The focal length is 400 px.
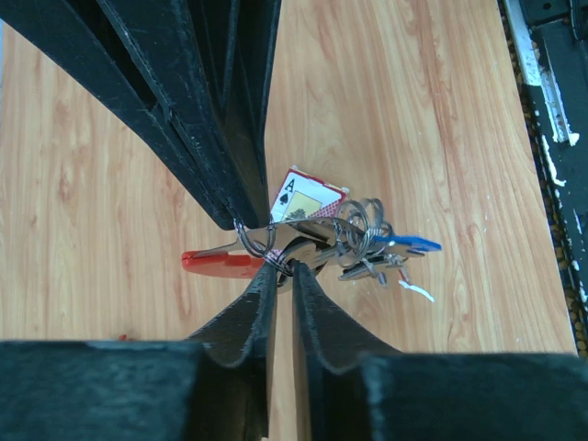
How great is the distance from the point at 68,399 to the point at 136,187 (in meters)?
0.498

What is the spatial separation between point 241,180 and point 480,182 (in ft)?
0.966

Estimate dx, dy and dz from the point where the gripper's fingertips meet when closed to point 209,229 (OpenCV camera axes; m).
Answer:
(-0.091, -0.009, 0.294)

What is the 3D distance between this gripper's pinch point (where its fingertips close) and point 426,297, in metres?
0.236

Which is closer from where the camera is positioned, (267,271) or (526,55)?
(267,271)

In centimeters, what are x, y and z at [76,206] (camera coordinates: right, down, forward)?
(-29.3, -1.9, 52.9)

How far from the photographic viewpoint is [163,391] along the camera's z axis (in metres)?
0.032

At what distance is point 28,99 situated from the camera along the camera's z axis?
603 mm

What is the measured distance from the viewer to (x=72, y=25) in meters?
0.082

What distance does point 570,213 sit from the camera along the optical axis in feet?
1.039

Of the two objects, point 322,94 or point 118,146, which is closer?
point 322,94

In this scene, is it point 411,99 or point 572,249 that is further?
point 411,99

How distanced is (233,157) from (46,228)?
54.9 cm

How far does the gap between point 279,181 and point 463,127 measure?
0.599 ft

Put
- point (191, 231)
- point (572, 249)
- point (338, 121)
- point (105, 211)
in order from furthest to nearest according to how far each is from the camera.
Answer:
point (105, 211) > point (191, 231) > point (338, 121) > point (572, 249)

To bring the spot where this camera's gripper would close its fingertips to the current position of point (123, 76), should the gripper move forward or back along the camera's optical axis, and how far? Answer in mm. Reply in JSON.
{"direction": "back", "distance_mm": 59}

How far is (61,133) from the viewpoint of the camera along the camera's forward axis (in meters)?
0.562

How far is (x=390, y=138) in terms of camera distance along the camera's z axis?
1.249 feet

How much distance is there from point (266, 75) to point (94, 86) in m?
0.053

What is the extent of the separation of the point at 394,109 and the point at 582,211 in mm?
179

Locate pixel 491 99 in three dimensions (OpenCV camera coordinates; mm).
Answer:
(174, -107, 351)

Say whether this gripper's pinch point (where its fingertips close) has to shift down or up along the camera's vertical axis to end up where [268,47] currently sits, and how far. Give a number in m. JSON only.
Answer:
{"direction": "up", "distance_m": 0.073}

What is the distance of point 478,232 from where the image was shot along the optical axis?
340 mm

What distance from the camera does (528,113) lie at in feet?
1.138

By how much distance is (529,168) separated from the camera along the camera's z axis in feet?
1.089

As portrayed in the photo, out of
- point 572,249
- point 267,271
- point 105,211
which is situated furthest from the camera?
point 105,211

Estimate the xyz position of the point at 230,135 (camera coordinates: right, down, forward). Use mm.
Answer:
(-17, -23, 106)
